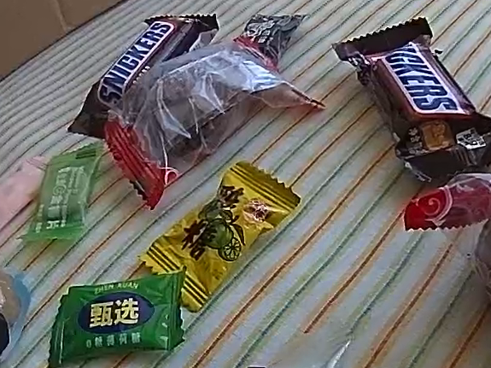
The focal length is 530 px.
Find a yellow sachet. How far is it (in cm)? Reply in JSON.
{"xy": [250, 205], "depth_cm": 15.8}
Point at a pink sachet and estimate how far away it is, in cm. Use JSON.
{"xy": [17, 185], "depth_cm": 18.3}
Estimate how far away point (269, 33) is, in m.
0.221
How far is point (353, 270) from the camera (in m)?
0.152
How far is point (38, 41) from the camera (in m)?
0.258
